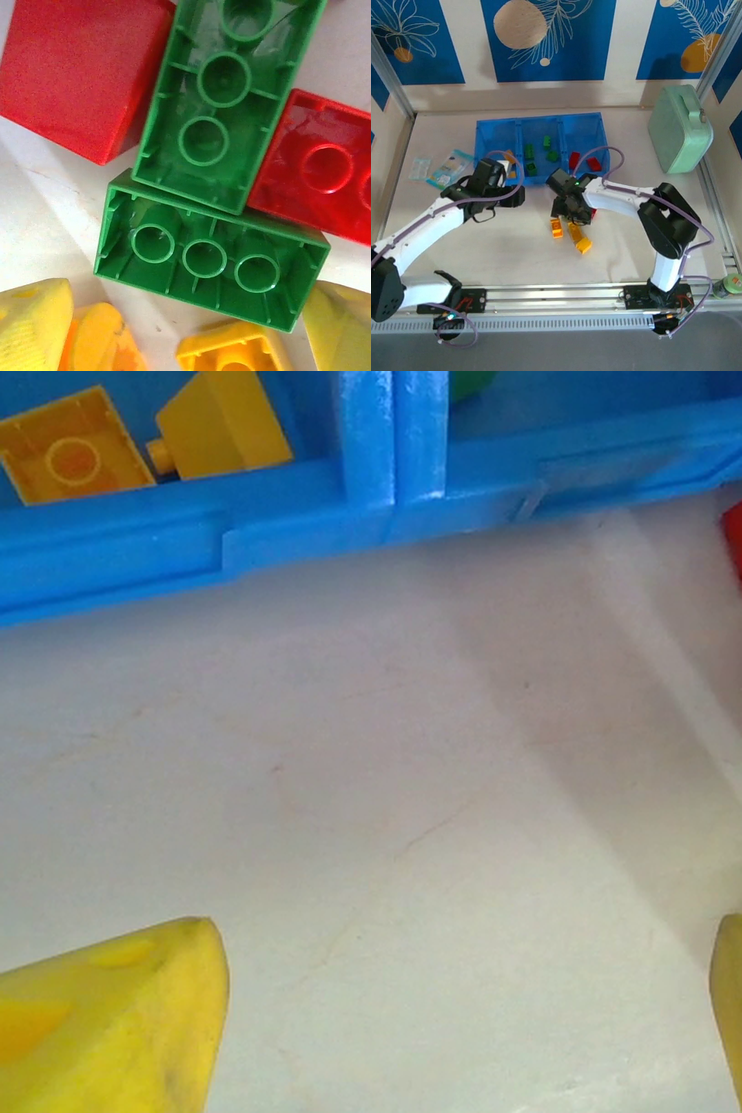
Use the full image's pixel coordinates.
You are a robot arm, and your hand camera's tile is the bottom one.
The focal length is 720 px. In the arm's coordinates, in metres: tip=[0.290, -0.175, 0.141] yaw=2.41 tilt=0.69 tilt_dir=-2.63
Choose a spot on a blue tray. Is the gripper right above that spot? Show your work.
Blue tray: pixel (329, 524)
Spot straight below the gripper: (359, 884)
Offset right in the picture ≈ -0.015 m
Offset up in the picture ≈ 0.089 m
Picture right, in the arm's axes = (cos(yaw), sin(yaw)) = (cos(2.41), sin(2.41)) = (-0.744, 0.668)
Picture up, in the arm's axes = (-sin(yaw), cos(yaw)) = (-0.668, -0.744)
Move = offset right × picture right + offset up × picture up = -0.015 × (-0.744, 0.668) + 0.089 × (-0.668, -0.744) = (-0.048, -0.076) m
New position = tip + move = (0.290, -0.175) + (-0.048, -0.076) = (0.242, -0.251) m
Distance to move = √((-0.048)² + (-0.076)²) = 0.090 m
Lined up (within 0.02 m)? 0.090 ≥ 0.02, so no
